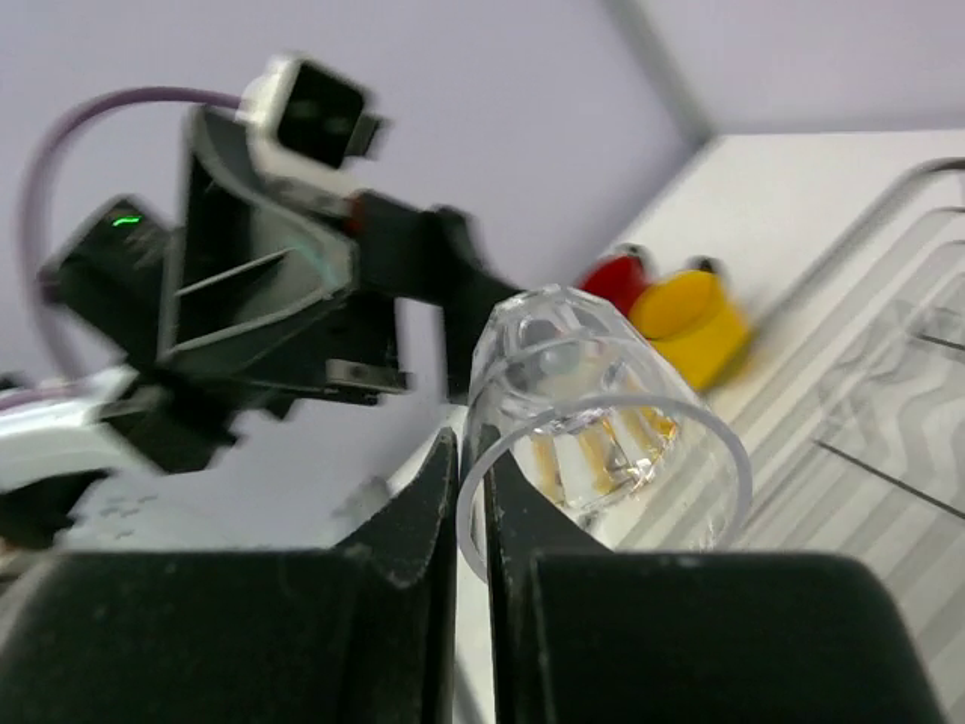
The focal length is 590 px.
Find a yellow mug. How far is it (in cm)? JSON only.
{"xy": [698, 343], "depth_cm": 52.0}
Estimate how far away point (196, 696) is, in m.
0.030
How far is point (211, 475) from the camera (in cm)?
82.3
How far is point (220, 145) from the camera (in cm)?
20.9
